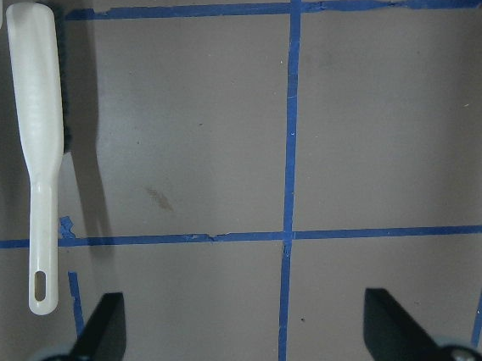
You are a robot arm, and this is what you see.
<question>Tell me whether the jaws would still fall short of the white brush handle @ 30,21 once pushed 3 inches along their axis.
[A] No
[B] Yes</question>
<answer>B</answer>
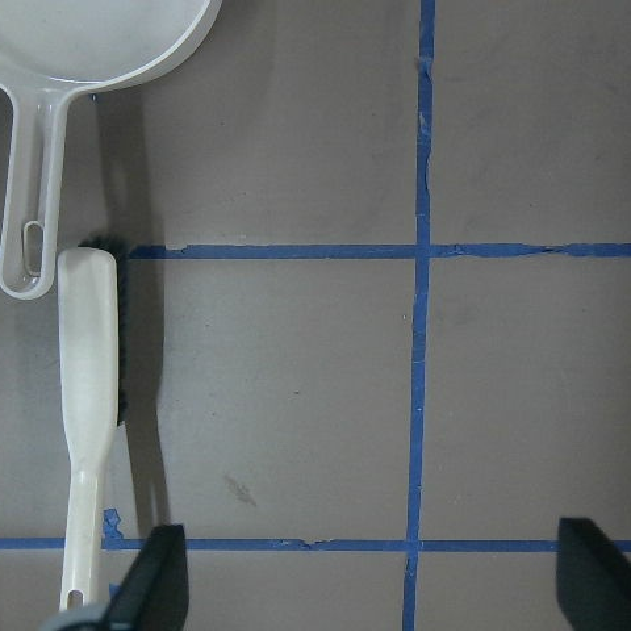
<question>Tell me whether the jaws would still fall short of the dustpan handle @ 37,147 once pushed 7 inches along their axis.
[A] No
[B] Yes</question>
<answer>B</answer>
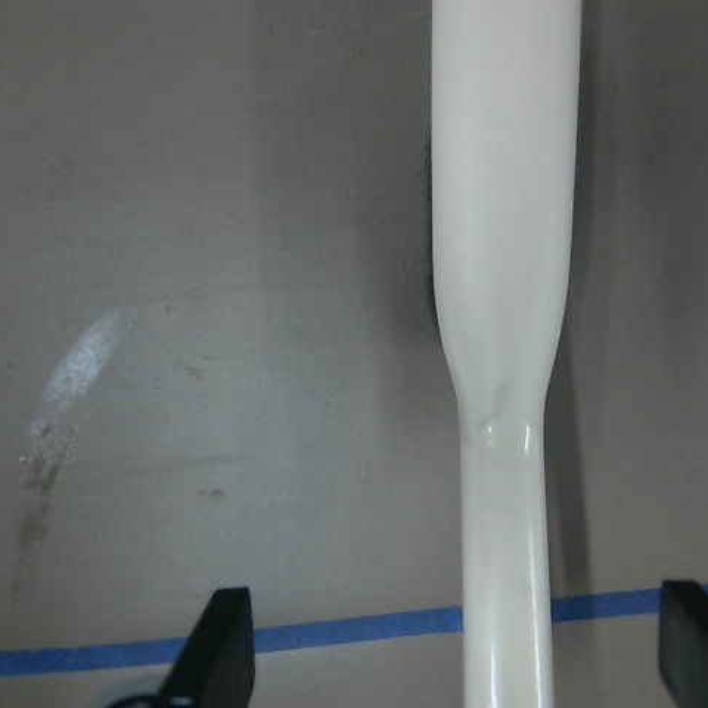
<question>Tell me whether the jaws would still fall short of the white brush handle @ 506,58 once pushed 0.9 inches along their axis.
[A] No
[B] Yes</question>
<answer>B</answer>
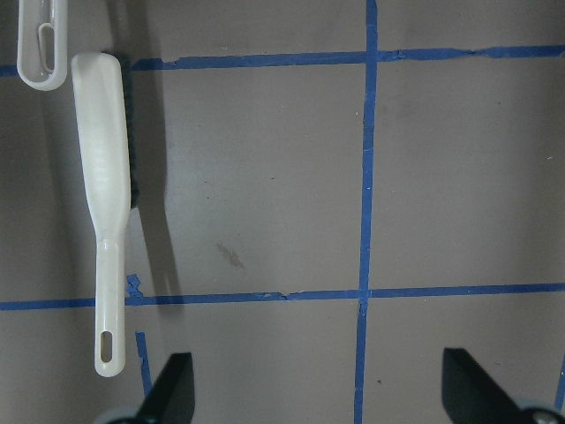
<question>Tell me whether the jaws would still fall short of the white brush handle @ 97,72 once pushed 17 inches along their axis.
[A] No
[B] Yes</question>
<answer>A</answer>
